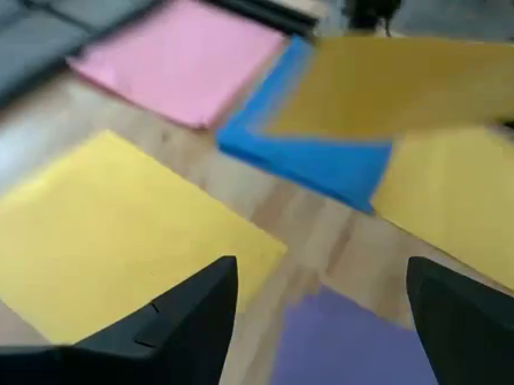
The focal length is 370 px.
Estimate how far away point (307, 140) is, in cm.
56.7
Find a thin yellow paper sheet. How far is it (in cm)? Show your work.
Position in the image: (106, 229)
Opposite edges: (47, 338), (162, 167)
Size in the image = √((162 − 47)² + (338 − 167)²) = 206 px
True size ≈ 23.6 cm
Distance from the camera = focal length × true size ÷ size in the image = 370 × 23.6 ÷ 206 = 42.4 cm
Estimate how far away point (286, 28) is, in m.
0.74
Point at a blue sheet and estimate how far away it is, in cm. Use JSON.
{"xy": [336, 168], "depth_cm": 54.4}
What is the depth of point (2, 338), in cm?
34.5
